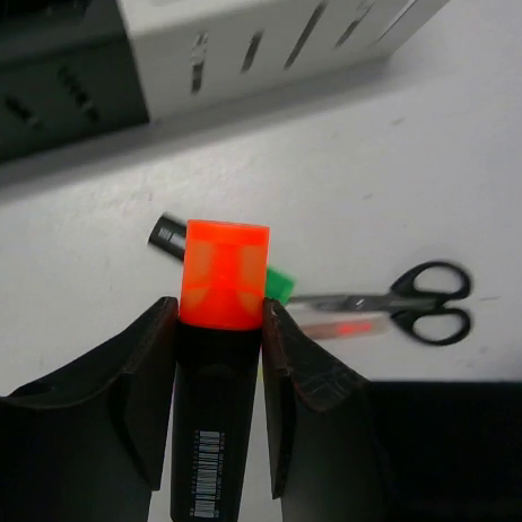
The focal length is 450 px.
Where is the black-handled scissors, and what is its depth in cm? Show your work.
Pixel: (408, 303)
Edges: (289, 303), (445, 303)
Size in pixels = 445 - 289 = 156 px
Actual size ~ 12.2 cm
Depth = focal length * actual size / size in pixels = 450 * 12.2 / 156 = 35.2 cm
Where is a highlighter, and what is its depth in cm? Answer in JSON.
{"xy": [225, 258], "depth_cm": 13.4}
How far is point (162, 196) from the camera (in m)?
0.32
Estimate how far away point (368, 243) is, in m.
0.34
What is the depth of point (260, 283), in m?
0.14
